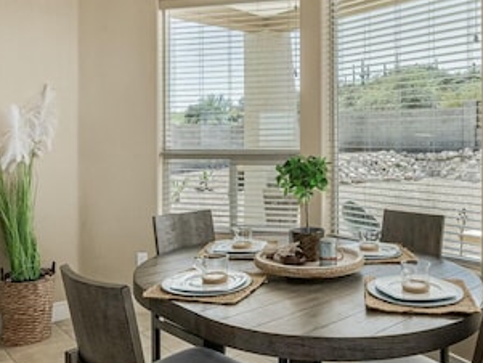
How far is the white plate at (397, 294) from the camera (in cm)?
174.7
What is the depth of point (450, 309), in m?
1.634
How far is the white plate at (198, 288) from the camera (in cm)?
184.0
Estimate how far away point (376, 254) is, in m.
2.361
